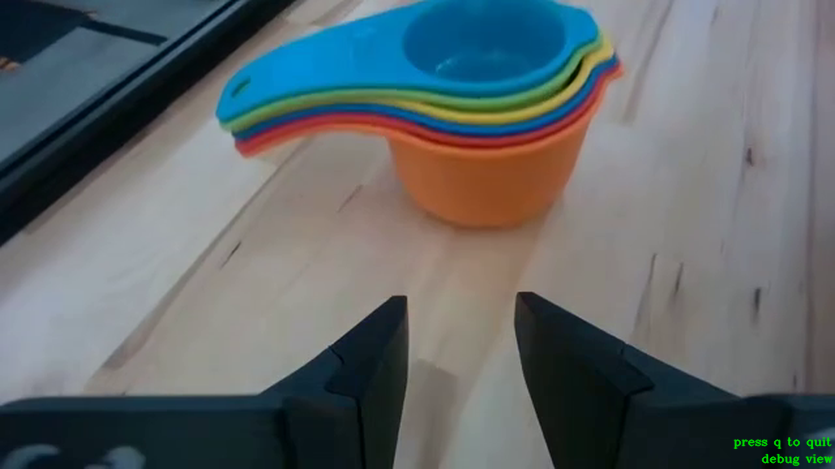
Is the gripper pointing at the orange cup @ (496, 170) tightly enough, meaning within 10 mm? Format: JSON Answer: {"result": false}
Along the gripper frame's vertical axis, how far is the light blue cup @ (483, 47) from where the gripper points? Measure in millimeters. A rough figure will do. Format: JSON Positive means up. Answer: {"up_mm": 69}
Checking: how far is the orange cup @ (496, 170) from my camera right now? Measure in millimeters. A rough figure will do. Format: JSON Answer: {"result_mm": 142}
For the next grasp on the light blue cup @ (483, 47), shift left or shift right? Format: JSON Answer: {"result": "right"}
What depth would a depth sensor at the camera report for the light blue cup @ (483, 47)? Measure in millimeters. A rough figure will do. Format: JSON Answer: {"result_mm": 165}
